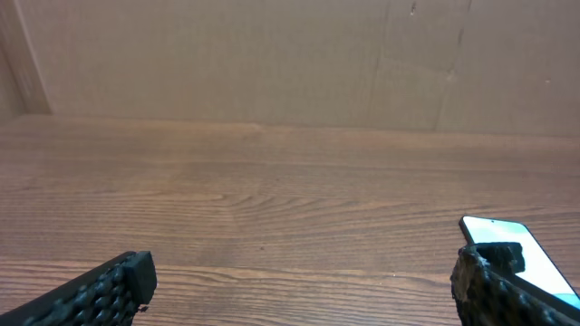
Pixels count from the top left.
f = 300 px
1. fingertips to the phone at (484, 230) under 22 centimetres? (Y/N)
N
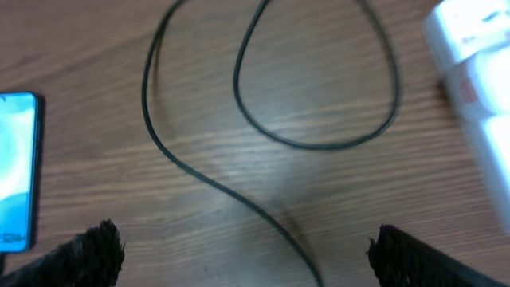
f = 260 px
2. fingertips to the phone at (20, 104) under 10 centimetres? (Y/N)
N
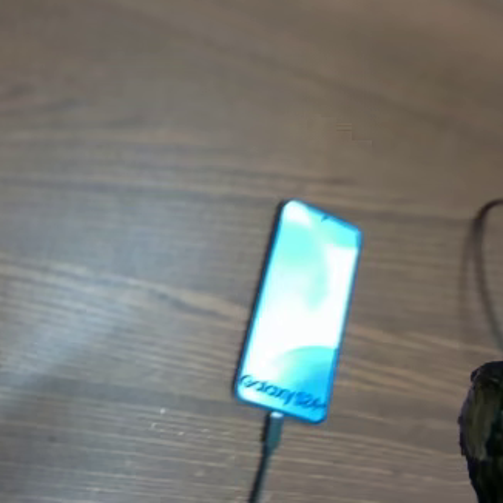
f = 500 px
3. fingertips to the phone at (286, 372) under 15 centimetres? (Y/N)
N
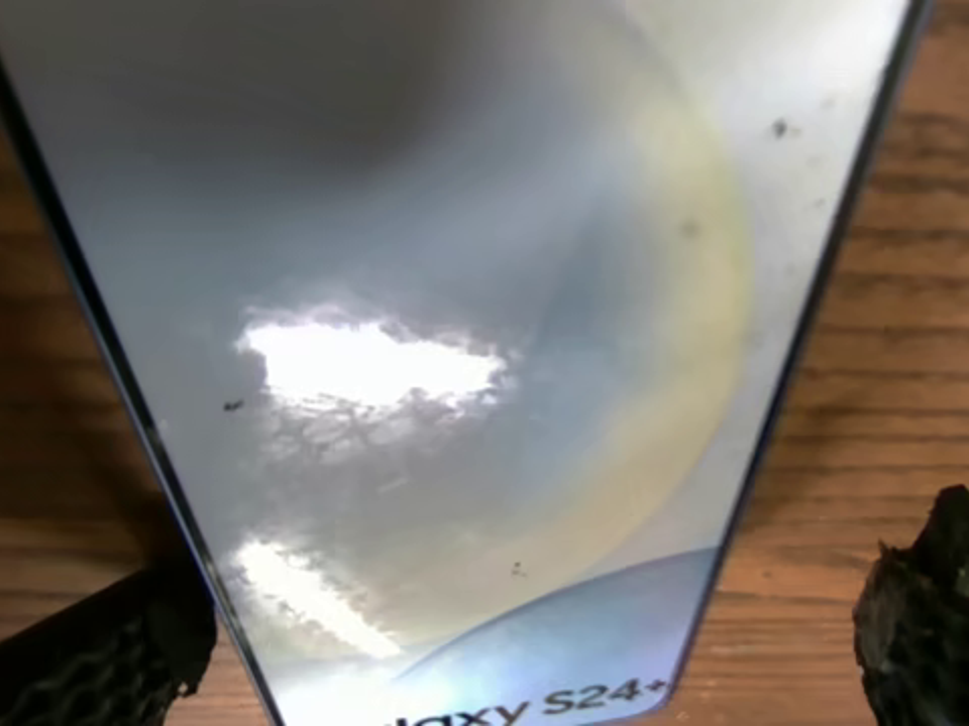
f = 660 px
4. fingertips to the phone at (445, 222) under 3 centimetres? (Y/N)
N
